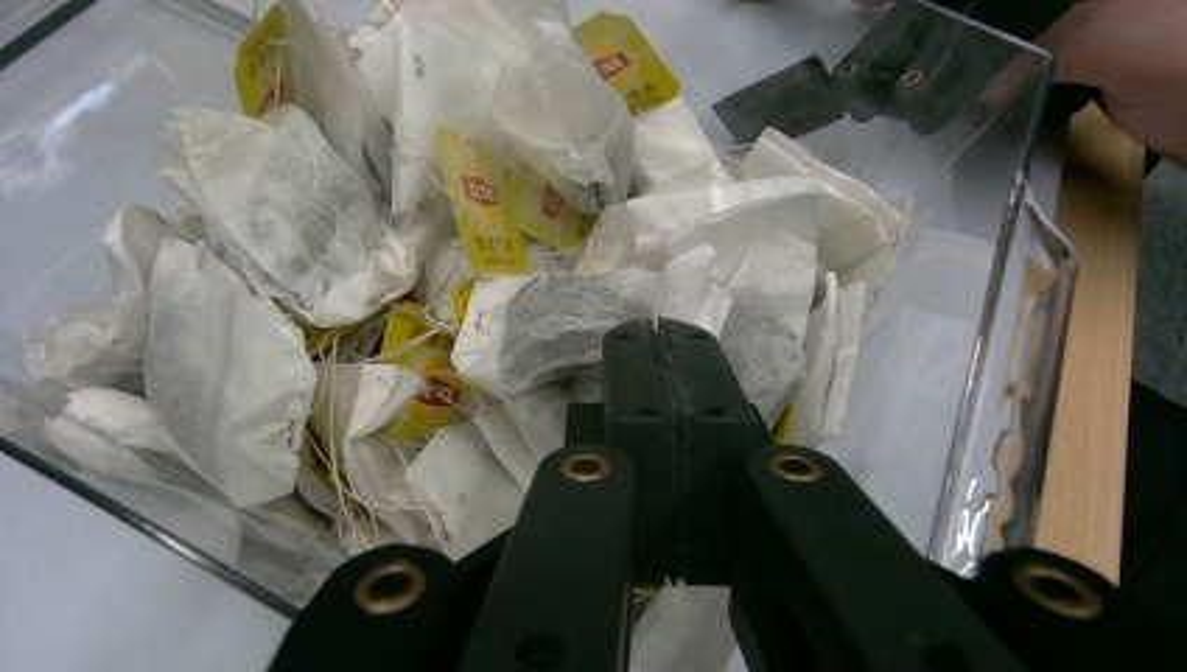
[INFO] the tea bags grip opening: 0.03 m
[INFO] the tea bags estimated length: 0.05 m
[INFO] lens-to-tea bags distance: 0.13 m
